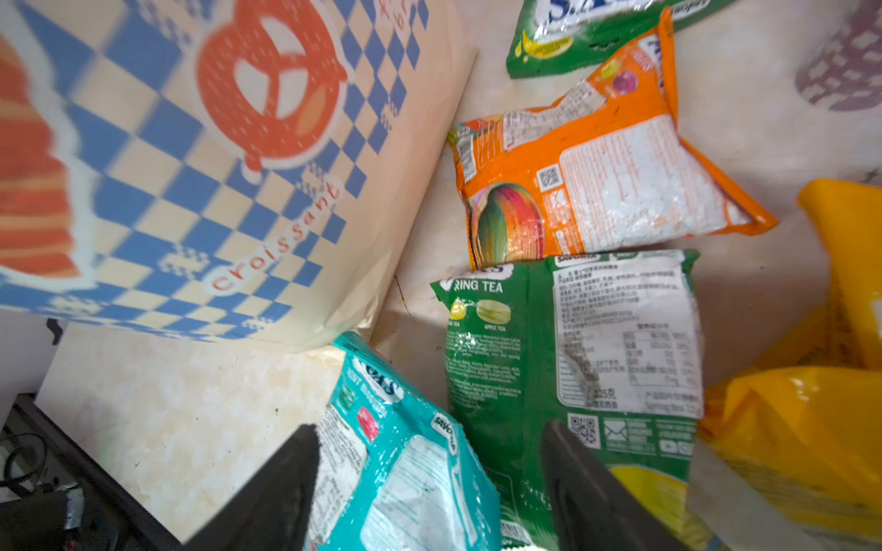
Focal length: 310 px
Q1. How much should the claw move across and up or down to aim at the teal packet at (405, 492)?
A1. 1.4 centimeters left, 8.5 centimeters down.

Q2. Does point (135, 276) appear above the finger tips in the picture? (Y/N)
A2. Y.

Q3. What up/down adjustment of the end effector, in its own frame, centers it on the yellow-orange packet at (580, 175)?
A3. 5.4 centimeters up.

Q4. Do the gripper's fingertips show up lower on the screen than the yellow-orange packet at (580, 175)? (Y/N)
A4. Y.

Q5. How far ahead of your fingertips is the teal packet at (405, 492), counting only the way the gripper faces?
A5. About 3.3 centimeters.

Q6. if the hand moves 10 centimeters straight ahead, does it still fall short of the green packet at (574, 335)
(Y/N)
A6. N.

